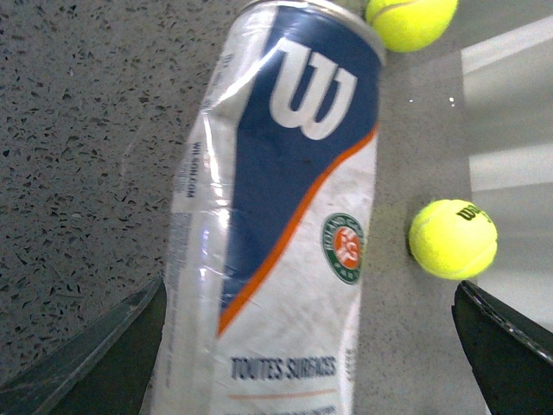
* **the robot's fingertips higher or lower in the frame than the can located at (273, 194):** Lower
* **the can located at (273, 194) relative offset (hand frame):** Left: 0.9 cm, up: 1.6 cm, forward: 2.8 cm
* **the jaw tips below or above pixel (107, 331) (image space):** Above
